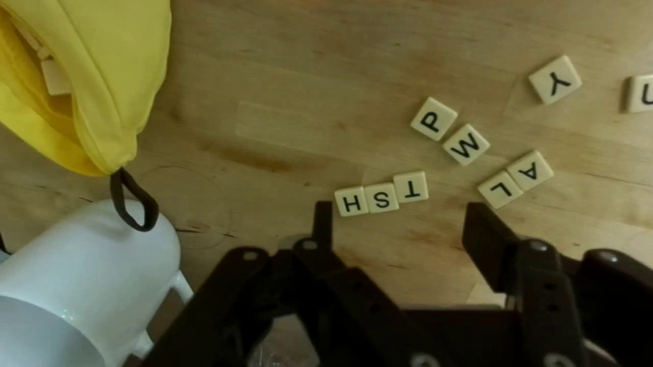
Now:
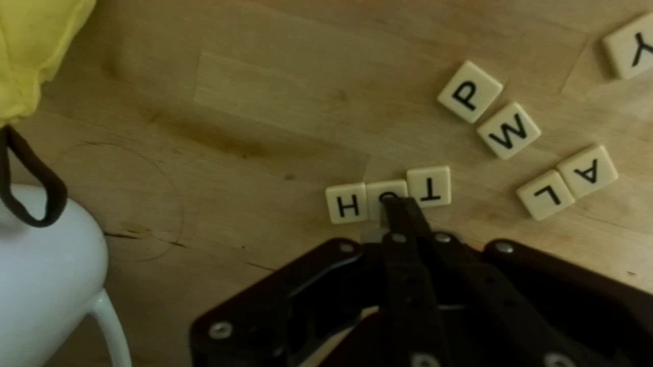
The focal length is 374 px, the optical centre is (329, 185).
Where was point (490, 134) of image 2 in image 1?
[451, 148]
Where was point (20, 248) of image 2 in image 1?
[129, 245]
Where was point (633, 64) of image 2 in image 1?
[552, 93]
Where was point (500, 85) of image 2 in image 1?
[455, 113]
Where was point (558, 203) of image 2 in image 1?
[510, 194]
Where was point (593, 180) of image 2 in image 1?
[534, 177]
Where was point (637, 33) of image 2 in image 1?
[552, 73]
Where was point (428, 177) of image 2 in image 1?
[409, 180]
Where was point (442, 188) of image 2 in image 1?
[420, 187]
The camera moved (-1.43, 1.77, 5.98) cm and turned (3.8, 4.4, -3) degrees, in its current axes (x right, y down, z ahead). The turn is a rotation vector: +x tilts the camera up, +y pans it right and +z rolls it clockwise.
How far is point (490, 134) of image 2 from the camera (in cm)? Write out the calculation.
In image 1: (451, 148)
Lens distortion: small
Corrected for the turn = (451, 148) rotated by (-3.8, -4.4, 3) degrees = (421, 179)
Disparity in x = 421 - 490 = -69 px
Pixels from centre = 421 - 329 = 92 px
Depth = (focal length * move right - pixels from centre * move ahead) / disparity = (374 * (-1.43) - 92 * 5.98) / (-69) = (-534.82 - 550.16) / (-69) = -1084.98 / (-69) = 15.7 cm
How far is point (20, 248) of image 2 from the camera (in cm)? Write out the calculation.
In image 1: (129, 245)
Lens distortion: small
Corrected for the turn = (129, 245) rotated by (-3.8, -4.4, 3) degrees = (84, 262)
Disparity in x = 84 - 20 = 64 px
Pixels from centre = 84 - 329 = -245 px
Depth = (focal length * move right - pixels from centre * move ahead) / disparity = (374 * (-1.43) - (-245) * 5.98) / 64 = (-534.82 - (-1465.1)) / 64 = 930.28 / 64 = 14.5 cm
